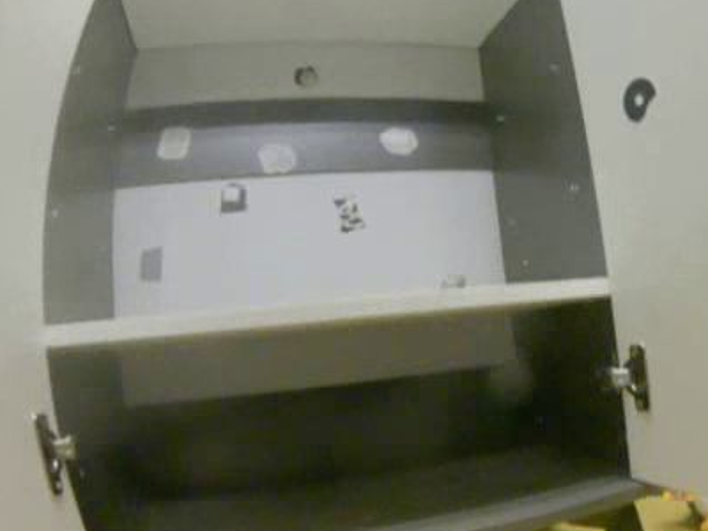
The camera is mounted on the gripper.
The straight-line distance between the surface at (416, 32) and the surface at (600, 98) is 372 mm.
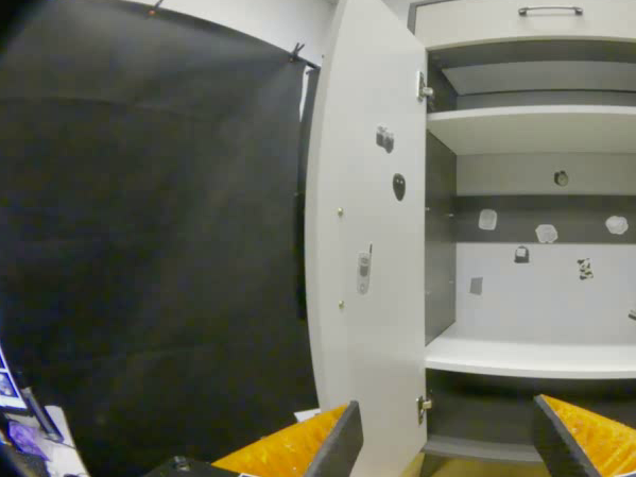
The straight-line distance between the surface at (305, 150) and the surface at (456, 123) is 742 mm.
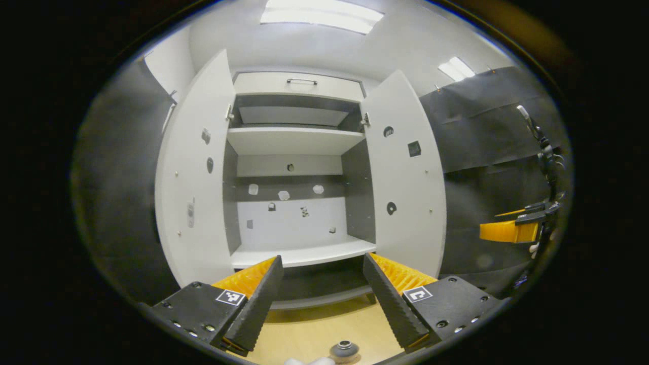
The straight-line distance between the surface at (328, 135) and the surface at (218, 233) is 462 mm.
